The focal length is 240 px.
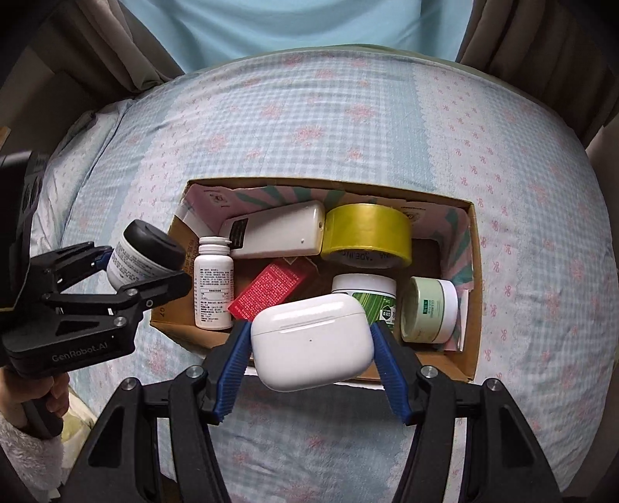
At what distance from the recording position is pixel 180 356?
29.3 centimetres

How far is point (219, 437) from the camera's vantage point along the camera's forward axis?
0.251m

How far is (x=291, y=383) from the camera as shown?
0.331 feet

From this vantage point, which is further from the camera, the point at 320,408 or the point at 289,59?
the point at 289,59

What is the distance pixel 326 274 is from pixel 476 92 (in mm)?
552

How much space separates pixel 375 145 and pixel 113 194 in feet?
1.900

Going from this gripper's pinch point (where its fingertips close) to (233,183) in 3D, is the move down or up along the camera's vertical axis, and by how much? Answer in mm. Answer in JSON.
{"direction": "up", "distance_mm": 119}

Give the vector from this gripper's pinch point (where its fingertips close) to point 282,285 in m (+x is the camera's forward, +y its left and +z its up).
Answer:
(0.124, 0.029, 0.009)

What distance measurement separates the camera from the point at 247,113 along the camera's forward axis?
0.399 metres

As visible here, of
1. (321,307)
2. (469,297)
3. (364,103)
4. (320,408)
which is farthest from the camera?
(364,103)

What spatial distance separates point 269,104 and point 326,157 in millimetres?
197

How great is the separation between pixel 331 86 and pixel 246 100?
0.602 ft

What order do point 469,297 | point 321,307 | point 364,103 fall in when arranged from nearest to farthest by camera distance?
point 321,307
point 469,297
point 364,103

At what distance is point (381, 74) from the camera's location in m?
0.378

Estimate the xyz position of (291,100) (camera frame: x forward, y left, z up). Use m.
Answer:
(0.389, 0.035, 0.315)

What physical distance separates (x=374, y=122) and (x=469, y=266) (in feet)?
0.945

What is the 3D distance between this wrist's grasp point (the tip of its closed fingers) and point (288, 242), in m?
0.127

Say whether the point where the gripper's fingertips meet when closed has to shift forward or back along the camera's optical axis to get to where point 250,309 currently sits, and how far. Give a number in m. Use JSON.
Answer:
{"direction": "forward", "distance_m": 0.125}

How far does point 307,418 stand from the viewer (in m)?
0.251

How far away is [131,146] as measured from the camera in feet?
1.476

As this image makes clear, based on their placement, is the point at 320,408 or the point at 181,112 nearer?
the point at 320,408

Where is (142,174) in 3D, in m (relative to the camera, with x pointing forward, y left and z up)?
(0.404, 0.368, 0.189)

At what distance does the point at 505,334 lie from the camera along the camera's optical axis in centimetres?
23.4

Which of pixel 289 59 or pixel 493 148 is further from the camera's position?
pixel 289 59

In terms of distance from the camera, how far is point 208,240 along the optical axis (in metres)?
0.263

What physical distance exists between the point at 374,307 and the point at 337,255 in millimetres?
67

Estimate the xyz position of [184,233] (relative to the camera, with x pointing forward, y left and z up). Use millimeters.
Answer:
(256, 149, 31)
